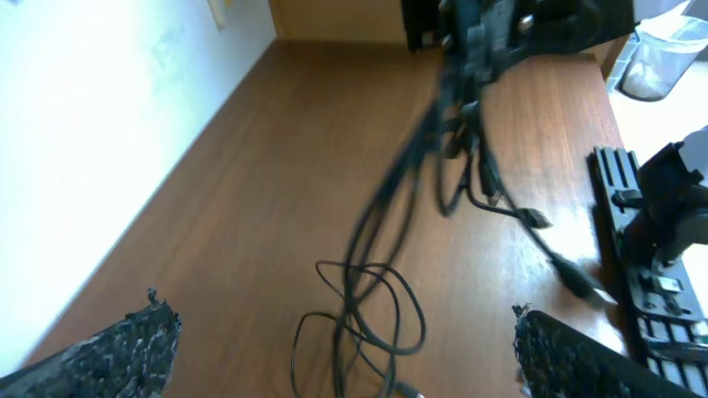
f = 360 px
- What depth would a depth sensor at the camera report for the spot at (222, 104)? Use a full sentence.
- From the viewpoint of this photo, the spot at (222, 104) is 803 millimetres away.
- The spot at (282, 131) from the spot at (222, 104), distance? Use a full sentence.
- The spot at (282, 131) and the spot at (222, 104) sit about 184 millimetres from each other.
- Using depth, how far is the spot at (597, 192) from the spot at (660, 103)? Use a full sentence.
- The Euclidean distance from the spot at (597, 192) to the spot at (660, 103) measures 1915 millimetres.
- Which of these two is further from the camera: the spot at (597, 192), the spot at (426, 96)? Use a full sentence.
- Between the spot at (597, 192) and the spot at (426, 96), the one lying at greater depth is the spot at (426, 96).
- how much behind the spot at (601, 317) is the spot at (282, 131)
Use a full sentence.
- Taking the spot at (601, 317) as the reference, the spot at (282, 131) is farther away by 284 millimetres.
